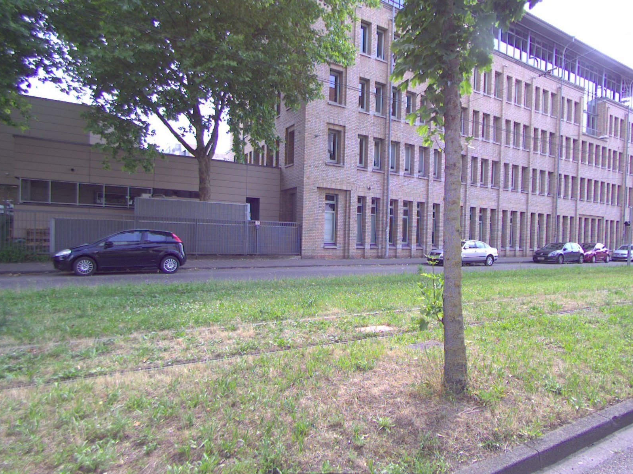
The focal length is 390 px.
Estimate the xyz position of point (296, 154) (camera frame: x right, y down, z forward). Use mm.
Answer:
(-1110, -4380, 21681)

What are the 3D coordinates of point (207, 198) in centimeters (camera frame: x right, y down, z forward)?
(-541, -187, 1973)

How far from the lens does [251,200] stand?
2657cm

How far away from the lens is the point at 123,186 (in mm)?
23944

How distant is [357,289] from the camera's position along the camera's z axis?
31.9 ft

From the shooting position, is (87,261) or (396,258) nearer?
(87,261)

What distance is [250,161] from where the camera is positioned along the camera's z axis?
93.1ft

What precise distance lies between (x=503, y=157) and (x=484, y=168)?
2345 mm

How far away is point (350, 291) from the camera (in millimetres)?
8718

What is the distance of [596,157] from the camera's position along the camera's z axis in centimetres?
3670

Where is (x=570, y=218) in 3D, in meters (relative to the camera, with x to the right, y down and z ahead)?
(23.49, -1.63, 35.01)

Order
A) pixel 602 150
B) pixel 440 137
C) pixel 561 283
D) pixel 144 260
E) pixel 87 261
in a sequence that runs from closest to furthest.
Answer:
pixel 440 137 → pixel 561 283 → pixel 87 261 → pixel 144 260 → pixel 602 150

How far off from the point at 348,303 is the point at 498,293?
4.41 metres

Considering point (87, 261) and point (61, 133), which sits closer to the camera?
point (87, 261)

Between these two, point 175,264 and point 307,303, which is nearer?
point 307,303

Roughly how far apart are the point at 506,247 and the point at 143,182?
26.3 metres

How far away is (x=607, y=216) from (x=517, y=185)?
1547 cm

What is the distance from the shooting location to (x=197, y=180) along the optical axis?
19.6 meters

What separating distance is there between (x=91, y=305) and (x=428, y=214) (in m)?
22.3

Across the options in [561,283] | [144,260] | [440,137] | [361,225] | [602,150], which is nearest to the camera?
[440,137]

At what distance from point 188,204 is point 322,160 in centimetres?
756

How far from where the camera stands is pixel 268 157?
26144 millimetres

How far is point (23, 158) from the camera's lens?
17986 mm
